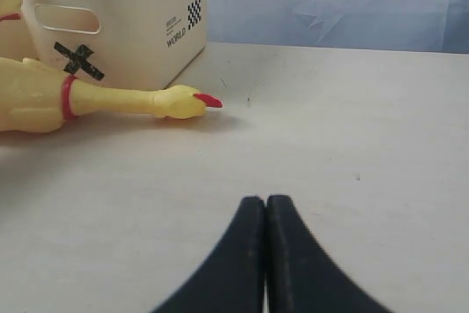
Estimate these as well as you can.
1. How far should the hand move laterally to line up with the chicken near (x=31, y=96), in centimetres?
23.7 centimeters to the left
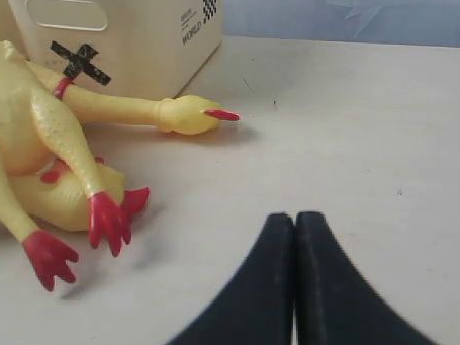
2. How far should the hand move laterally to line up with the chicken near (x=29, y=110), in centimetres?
18.9 centimeters to the left
